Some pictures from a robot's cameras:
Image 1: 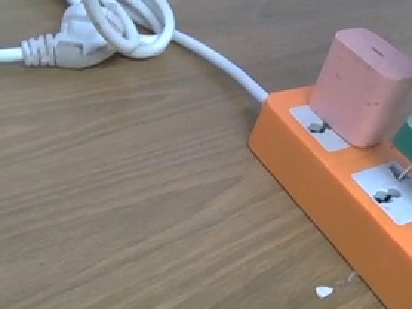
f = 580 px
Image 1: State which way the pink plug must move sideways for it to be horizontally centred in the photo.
Left
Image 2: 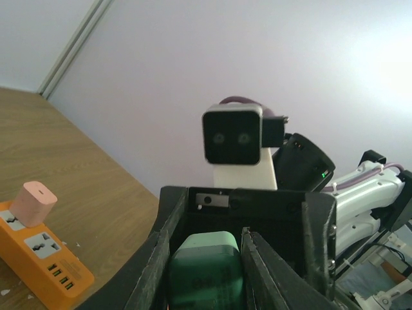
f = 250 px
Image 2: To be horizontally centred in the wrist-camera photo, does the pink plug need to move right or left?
Right
